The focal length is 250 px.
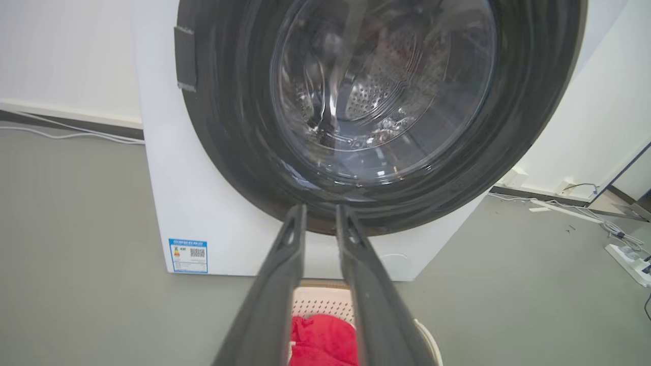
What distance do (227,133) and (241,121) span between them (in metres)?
0.02

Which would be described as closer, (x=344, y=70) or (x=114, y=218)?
(x=344, y=70)

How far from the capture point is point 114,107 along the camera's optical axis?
90.6 centimetres

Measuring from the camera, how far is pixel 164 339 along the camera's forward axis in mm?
421

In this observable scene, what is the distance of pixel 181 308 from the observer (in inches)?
18.36

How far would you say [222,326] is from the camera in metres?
0.46

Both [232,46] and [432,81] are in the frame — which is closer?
[232,46]

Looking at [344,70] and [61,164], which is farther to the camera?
[61,164]

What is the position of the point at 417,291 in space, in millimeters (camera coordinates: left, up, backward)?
(-240, -295, -629)

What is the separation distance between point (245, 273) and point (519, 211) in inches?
46.63

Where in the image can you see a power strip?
[628,257]

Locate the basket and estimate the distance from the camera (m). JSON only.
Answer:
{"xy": [321, 302], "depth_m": 0.446}

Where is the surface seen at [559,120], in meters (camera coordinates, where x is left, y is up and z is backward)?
(-0.911, 0.218, -0.919)

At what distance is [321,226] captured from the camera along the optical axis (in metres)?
0.41

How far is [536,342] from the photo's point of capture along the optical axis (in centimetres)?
58.2

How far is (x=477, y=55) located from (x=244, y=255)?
503 mm

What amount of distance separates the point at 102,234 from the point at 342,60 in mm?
651

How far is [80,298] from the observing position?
437 millimetres

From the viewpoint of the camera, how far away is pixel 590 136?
0.98 metres
